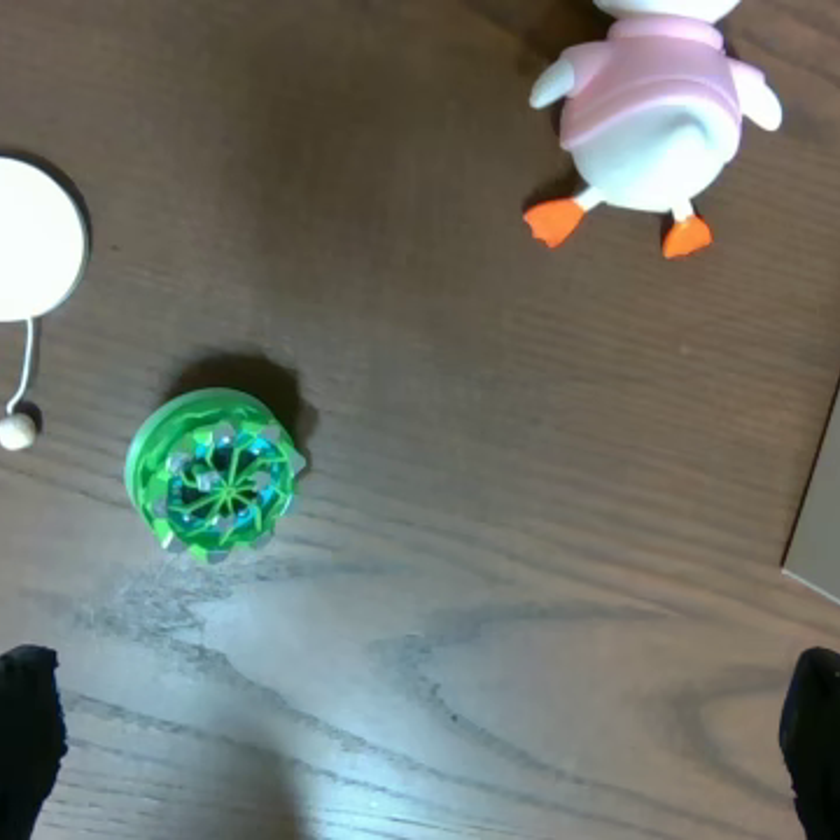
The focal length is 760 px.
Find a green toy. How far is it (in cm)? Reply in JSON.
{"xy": [215, 463], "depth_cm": 22.9}
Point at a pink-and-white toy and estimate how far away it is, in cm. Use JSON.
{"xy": [656, 92], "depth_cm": 21.6}
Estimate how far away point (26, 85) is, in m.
0.237
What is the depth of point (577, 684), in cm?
29.0
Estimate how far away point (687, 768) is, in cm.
30.1
